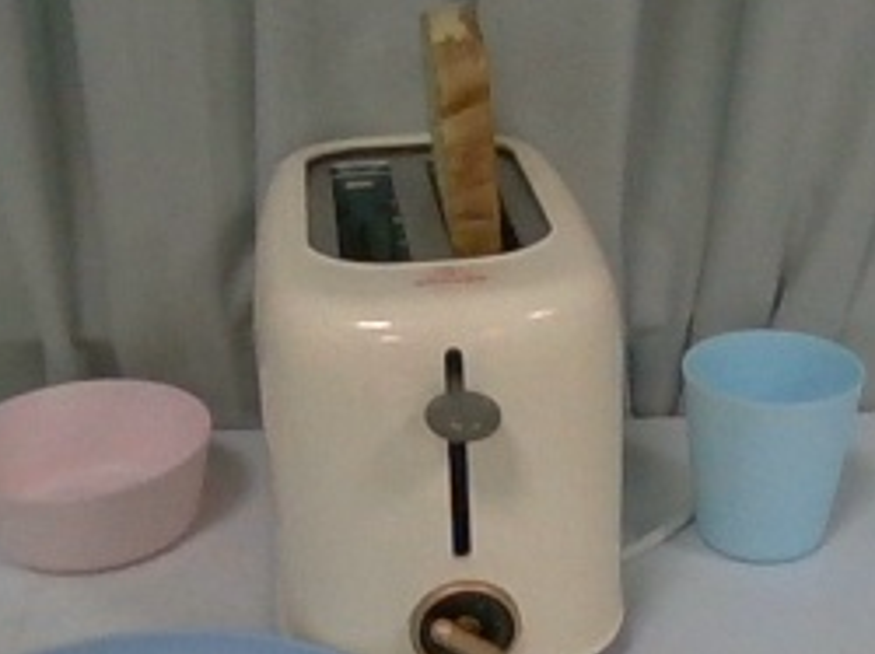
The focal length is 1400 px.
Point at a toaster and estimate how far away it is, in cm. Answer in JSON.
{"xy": [442, 389], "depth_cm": 46.0}
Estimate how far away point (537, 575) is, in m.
0.501
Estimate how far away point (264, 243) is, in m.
0.518
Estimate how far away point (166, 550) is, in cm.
63.3
